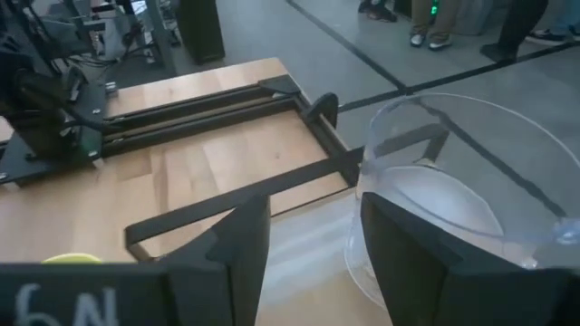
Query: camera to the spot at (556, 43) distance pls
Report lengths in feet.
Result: Somewhere near 7.9 feet.
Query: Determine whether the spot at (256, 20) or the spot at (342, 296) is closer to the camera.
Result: It's the spot at (342, 296).
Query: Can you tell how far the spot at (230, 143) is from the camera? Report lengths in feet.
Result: Looks like 1.5 feet.
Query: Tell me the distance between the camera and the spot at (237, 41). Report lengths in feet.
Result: About 8.2 feet.
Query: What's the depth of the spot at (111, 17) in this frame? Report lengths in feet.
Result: It's about 7.7 feet away.
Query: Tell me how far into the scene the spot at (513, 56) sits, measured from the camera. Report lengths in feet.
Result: I'd estimate 7.5 feet.
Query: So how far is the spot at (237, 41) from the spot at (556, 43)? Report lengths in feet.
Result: About 8.7 feet apart.
